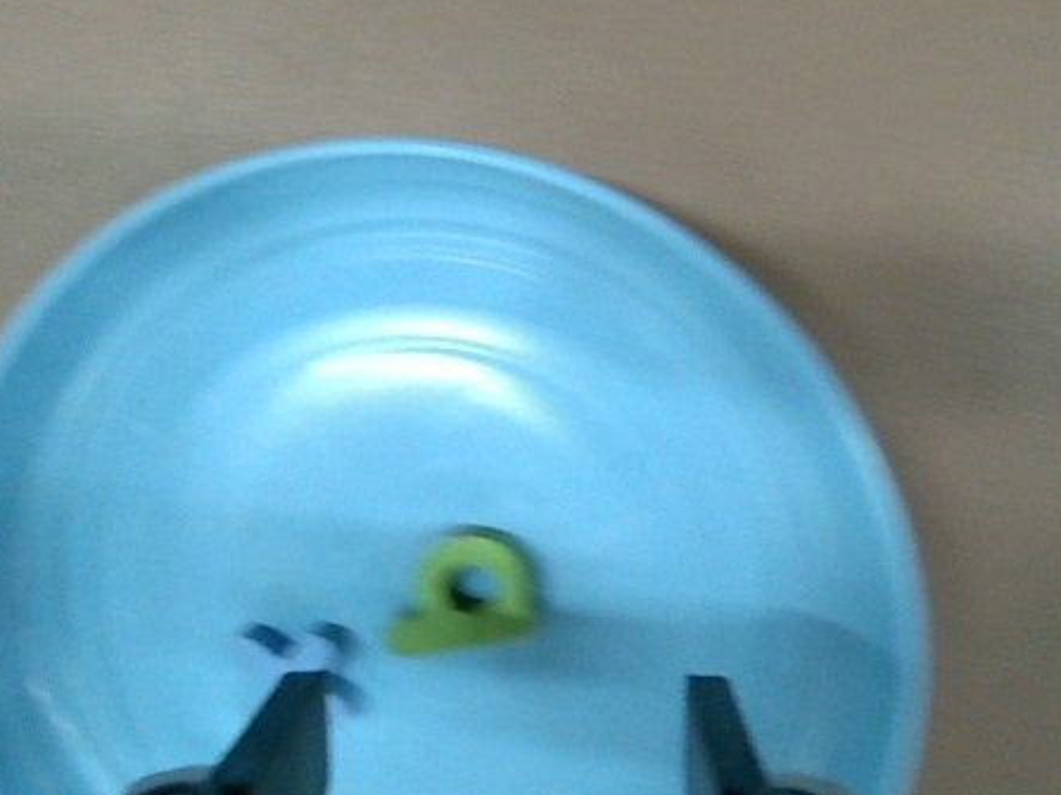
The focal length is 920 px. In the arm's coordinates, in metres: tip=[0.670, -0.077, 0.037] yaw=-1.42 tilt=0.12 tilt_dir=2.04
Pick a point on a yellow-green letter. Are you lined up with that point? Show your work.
Yellow-green letter: pixel (468, 596)
Spot straight below the gripper: (529, 676)
Offset right in the image: about -0.012 m
Offset up in the image: about 0.017 m
Image right, in the arm's axes = (cos(yaw), sin(yaw)) = (cos(-1.42), sin(-1.42)) = (0.150, -0.989)
Image up, in the arm's axes = (-sin(yaw), cos(yaw)) = (0.989, 0.150)
Move = offset right * image right + offset up * image up = -0.012 * (0.150, -0.989) + 0.017 * (0.989, 0.150) = (0.015, 0.014) m
Goal = tip + move = (0.670, -0.077) + (0.015, 0.014) = (0.685, -0.063) m
Length of the move = sqrt(0.015^2 + 0.014^2) = 0.021 m
Lined up (within 0.02 m)? 0.021 >= 0.02, so no
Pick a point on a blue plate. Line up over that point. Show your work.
Blue plate: pixel (79, 369)
Spot straight below the gripper: (529, 676)
Offset right in the image: about -0.088 m
Offset up in the image: about 0.067 m
Image right, in the arm's axes = (cos(yaw), sin(yaw)) = (cos(-1.42), sin(-1.42)) = (0.150, -0.989)
Image up, in the arm's axes = (-sin(yaw), cos(yaw)) = (0.989, 0.150)
Move = offset right * image right + offset up * image up = -0.088 * (0.150, -0.989) + 0.067 * (0.989, 0.150) = (0.053, 0.097) m
Goal = tip + move = (0.670, -0.077) + (0.053, 0.097) = (0.723, 0.020) m
Length of the move = sqrt(0.053^2 + 0.097^2) = 0.111 m
Lined up to begin with (within 0.02 m)? 0.111 >= 0.02, so no
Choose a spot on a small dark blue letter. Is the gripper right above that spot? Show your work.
Small dark blue letter: pixel (297, 646)
Spot straight below the gripper: (529, 676)
Offset right in the image: about -0.050 m
Offset up in the image: about 0.006 m
Image right, in the arm's axes = (cos(yaw), sin(yaw)) = (cos(-1.42), sin(-1.42)) = (0.150, -0.989)
Image up, in the arm's axes = (-sin(yaw), cos(yaw)) = (0.989, 0.150)
Move = offset right * image right + offset up * image up = -0.050 * (0.150, -0.989) + 0.006 * (0.989, 0.150) = (-0.002, 0.050) m
Goal = tip + move = (0.670, -0.077) + (-0.002, 0.050) = (0.668, -0.027) m
Length of the move = sqrt((-0.002)^2 + 0.050^2) = 0.050 m
Lined up (within 0.02 m)? 0.050 >= 0.02, so no
